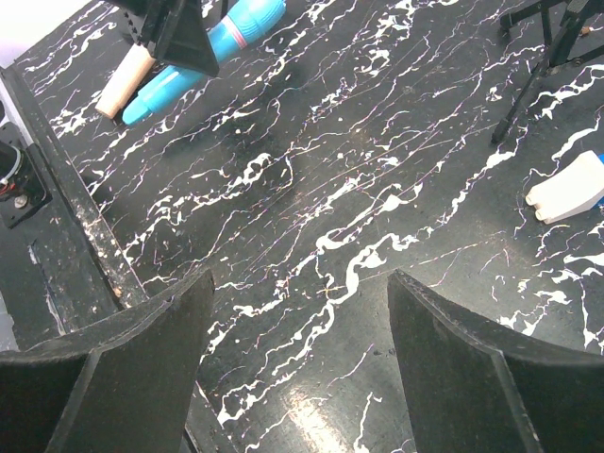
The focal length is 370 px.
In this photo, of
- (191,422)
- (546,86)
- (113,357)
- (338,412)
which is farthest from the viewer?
(546,86)

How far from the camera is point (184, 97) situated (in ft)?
1.644

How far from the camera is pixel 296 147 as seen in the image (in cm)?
42.1

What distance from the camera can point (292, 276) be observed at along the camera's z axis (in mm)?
363

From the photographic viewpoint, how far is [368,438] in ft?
0.961

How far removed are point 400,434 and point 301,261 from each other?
0.170m

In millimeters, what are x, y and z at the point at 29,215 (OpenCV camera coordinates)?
(-367, -20, 492)

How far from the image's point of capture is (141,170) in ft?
1.544

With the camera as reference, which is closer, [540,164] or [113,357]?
[113,357]

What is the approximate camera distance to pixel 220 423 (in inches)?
12.87

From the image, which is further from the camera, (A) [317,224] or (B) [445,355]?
(A) [317,224]

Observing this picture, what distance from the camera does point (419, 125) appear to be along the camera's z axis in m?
0.391

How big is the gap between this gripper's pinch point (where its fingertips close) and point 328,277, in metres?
0.206

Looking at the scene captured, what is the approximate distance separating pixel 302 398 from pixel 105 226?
0.315 m

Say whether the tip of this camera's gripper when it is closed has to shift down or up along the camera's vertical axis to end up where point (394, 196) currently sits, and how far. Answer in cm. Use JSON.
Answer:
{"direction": "up", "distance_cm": 5.3}

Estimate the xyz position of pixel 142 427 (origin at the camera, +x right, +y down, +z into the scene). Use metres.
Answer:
(-0.037, 0.046, 0.086)

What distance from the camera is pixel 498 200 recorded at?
0.339 meters

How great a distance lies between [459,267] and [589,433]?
29.3cm

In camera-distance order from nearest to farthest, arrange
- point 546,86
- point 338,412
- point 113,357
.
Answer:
point 113,357, point 338,412, point 546,86

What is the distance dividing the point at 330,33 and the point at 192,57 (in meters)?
0.185

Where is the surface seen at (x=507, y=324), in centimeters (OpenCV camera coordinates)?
(16.7, 7.6, 29.9)

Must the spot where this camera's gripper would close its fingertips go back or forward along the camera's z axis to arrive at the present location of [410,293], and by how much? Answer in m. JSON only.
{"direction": "back", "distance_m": 0.031}

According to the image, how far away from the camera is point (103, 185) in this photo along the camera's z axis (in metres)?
0.478

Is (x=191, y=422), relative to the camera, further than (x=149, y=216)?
No

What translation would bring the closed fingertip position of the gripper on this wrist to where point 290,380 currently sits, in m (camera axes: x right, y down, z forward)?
(-0.009, 0.113, 0.176)

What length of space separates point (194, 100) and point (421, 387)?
47.9cm

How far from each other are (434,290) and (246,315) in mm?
176
